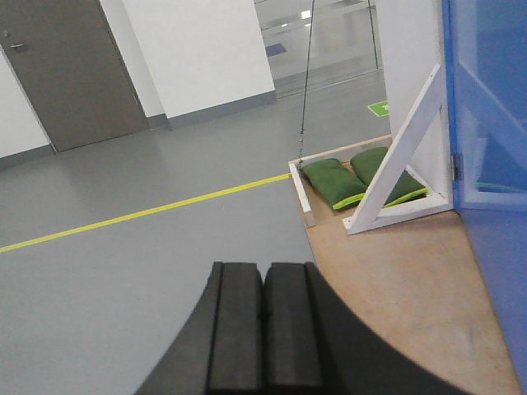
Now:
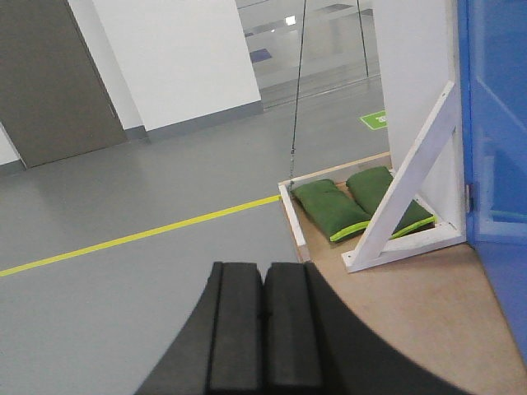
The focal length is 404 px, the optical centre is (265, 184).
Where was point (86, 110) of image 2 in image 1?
[111, 99]
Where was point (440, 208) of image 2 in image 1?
[431, 180]
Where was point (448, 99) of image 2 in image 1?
[435, 80]
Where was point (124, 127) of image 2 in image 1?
[147, 115]
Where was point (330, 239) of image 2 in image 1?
[333, 207]
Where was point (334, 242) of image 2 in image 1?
[337, 210]
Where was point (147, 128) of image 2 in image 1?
[168, 116]
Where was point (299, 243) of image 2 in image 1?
[305, 210]
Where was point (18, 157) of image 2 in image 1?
[49, 142]
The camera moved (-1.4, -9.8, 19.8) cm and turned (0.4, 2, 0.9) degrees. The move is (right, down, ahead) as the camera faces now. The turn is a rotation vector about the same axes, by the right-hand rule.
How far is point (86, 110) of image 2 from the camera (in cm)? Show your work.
Same point in image 1: (111, 99)
Lens distortion: small
With the camera's turn undone = (111, 99) rotated by (-0.4, -2, -0.9) degrees = (94, 103)
Parallax in x = 94 − 86 = 8 px, too small to triangulate
Depth by eye ≈ 337.3 cm
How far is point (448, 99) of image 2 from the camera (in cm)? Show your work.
Same point in image 1: (435, 80)
Lens distortion: small
With the camera's turn undone = (435, 80) rotated by (-0.4, -2, -0.9) degrees = (417, 82)
Parallax in x = 417 − 448 = -31 px
Pixels from centre = 417 − 265 = 152 px
Depth = (focal length × move right − pixels from centre × move ahead) / parallax = (404 × (-1.4) − 152 × 19.8) / (-31) = (-565.6 − 3009.6) / (-31) = -3575.2 / (-31) = 115.3 cm
